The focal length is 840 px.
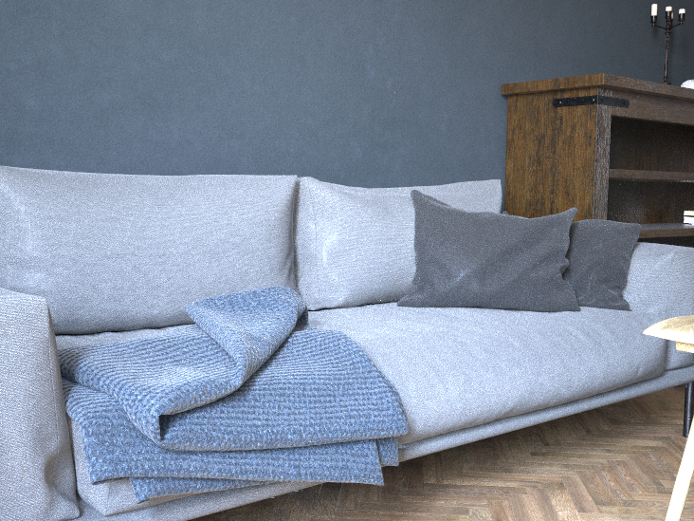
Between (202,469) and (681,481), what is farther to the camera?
(681,481)

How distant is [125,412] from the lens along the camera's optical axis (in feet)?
4.40

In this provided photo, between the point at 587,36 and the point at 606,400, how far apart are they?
6.49ft

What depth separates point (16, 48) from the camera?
2.09 metres

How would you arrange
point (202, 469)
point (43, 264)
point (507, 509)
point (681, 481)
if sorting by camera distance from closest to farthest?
point (202, 469) < point (681, 481) < point (43, 264) < point (507, 509)

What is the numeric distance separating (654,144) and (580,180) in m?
1.12

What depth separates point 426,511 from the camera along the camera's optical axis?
1.99 metres

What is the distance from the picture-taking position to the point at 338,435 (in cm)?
152

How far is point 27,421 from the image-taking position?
126cm

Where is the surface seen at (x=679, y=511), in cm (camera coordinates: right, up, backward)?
(56, -43, -143)

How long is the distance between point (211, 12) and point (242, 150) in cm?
41

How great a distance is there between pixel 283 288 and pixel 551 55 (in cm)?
210

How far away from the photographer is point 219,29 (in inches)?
96.9

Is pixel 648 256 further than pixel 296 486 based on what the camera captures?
Yes

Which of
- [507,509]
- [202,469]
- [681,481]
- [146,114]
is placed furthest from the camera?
[146,114]

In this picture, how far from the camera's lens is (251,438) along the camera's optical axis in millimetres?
1410

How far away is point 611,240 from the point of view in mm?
2548

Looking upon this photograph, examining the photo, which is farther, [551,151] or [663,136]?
[663,136]

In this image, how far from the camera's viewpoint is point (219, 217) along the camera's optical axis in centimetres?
208

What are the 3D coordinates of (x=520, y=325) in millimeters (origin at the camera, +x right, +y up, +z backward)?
(453, -168, -2199)

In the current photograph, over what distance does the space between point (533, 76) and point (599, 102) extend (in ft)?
1.59

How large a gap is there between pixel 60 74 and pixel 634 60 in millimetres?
2735

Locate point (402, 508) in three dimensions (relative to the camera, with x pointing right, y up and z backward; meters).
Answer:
(0.13, -0.59, -2.01)
